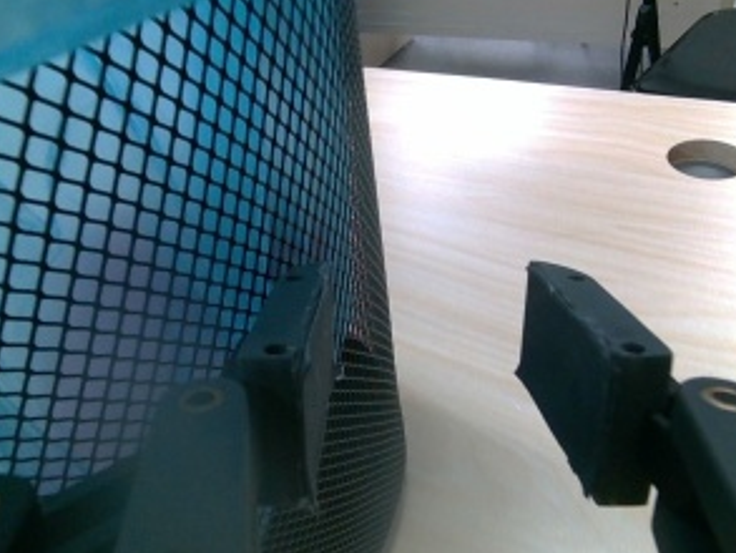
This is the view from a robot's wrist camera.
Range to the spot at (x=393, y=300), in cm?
32.2 centimeters
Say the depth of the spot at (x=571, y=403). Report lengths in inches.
3.3 inches
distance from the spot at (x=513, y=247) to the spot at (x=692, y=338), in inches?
4.4 inches
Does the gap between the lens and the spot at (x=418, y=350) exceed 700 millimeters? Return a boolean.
false
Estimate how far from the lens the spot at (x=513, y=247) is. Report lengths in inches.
13.3 inches
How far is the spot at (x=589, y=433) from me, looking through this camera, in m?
0.077 meters
